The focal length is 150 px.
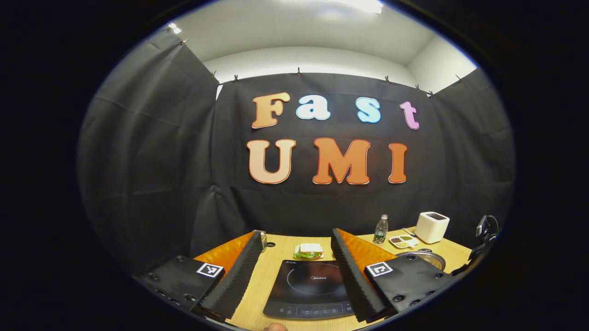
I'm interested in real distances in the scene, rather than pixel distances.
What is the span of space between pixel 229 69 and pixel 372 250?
1.61 metres

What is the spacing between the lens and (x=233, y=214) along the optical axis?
908mm

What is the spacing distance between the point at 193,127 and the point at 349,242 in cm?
93.7

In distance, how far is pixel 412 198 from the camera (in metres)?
0.79

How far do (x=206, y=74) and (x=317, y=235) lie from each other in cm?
146.7

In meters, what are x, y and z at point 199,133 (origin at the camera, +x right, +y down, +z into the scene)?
(-0.587, -0.247, 0.747)

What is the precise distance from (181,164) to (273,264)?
0.71 meters

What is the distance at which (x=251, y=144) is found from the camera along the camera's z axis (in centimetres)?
92.1

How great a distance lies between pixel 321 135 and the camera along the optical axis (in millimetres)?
880

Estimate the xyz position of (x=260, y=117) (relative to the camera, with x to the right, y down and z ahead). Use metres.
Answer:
(-0.232, -0.394, 0.930)

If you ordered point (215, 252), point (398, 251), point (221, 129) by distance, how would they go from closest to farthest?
1. point (215, 252)
2. point (398, 251)
3. point (221, 129)

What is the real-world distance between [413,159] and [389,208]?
0.44 m

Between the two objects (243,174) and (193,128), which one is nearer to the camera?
(193,128)

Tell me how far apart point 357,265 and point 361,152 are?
34.69 inches

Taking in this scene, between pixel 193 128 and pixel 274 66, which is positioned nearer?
pixel 193 128

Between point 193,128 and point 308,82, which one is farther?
point 308,82

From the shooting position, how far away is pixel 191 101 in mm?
624

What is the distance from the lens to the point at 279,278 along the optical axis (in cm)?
34.7

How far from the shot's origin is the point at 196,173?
2.417 ft

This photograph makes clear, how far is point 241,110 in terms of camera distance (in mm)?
947

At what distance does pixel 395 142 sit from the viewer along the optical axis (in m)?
0.83

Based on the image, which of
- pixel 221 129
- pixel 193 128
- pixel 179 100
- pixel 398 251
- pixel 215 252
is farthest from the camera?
pixel 221 129

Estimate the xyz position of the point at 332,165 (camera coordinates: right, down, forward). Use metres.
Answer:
(0.225, -0.024, 0.858)
